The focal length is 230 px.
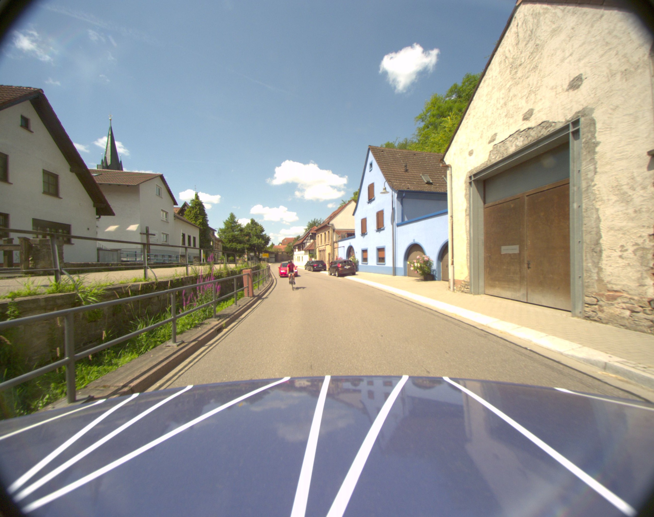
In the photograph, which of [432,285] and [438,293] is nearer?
[438,293]

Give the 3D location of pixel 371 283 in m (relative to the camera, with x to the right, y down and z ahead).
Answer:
(2.64, 1.40, 14.11)

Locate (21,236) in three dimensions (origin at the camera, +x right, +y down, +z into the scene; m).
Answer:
(-14.77, -1.17, 11.04)

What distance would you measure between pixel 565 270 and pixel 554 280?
36 centimetres

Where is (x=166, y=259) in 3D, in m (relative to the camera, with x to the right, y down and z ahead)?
(-15.94, -0.18, 22.60)

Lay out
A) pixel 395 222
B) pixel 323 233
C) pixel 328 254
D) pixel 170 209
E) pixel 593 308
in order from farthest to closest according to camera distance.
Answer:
pixel 323 233, pixel 328 254, pixel 170 209, pixel 395 222, pixel 593 308

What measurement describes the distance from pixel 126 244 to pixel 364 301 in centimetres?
2442

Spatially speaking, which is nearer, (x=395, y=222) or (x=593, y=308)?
(x=593, y=308)

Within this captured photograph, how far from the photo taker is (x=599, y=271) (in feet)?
14.6

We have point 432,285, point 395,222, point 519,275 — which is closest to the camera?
point 519,275

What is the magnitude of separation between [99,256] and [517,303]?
23.4 m

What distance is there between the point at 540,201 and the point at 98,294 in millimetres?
10267

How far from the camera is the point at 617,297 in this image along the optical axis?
417 cm

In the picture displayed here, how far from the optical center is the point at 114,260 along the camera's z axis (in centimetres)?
1756

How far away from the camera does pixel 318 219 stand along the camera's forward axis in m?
71.7

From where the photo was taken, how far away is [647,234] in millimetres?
3766

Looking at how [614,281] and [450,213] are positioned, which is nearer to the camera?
[614,281]

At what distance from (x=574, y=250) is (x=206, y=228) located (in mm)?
47179

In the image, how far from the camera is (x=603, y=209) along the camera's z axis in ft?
14.2

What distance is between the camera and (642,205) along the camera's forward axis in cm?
380

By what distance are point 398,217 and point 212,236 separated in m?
39.3

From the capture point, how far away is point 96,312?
157 inches

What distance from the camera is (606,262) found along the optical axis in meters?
4.34
